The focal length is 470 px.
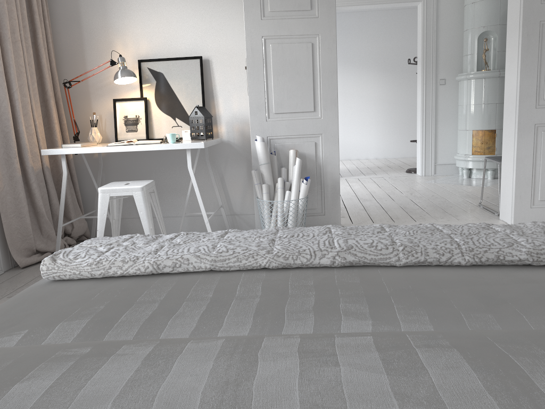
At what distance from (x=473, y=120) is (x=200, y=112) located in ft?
13.2

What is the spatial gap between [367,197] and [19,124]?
343cm

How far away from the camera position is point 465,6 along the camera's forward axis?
596cm

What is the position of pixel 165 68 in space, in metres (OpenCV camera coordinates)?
(-0.81, -1.01, 3.58)

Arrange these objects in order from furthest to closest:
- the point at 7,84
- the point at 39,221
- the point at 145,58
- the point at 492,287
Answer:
the point at 145,58 > the point at 39,221 > the point at 7,84 > the point at 492,287

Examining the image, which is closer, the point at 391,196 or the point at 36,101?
the point at 36,101

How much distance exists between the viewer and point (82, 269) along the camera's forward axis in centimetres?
115

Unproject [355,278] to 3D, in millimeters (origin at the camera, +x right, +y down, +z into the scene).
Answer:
(180, 165, 1024)

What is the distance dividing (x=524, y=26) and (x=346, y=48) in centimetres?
597

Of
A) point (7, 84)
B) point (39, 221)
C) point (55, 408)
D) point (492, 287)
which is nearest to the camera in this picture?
point (55, 408)

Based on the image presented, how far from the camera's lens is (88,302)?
1002 millimetres

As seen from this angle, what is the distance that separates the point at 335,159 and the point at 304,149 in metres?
0.25

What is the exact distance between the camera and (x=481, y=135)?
5.92 metres

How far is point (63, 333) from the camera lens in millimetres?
866

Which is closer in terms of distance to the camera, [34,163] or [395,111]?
[34,163]

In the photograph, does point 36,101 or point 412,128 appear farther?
point 412,128

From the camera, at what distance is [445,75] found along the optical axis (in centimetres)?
637

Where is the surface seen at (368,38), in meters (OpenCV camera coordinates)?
(1.83, -3.12, 8.98)

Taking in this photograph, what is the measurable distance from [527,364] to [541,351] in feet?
0.17

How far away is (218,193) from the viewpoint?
3694 mm

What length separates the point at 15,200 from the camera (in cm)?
310

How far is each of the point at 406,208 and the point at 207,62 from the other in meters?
2.28

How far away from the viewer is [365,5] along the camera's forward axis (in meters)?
6.29
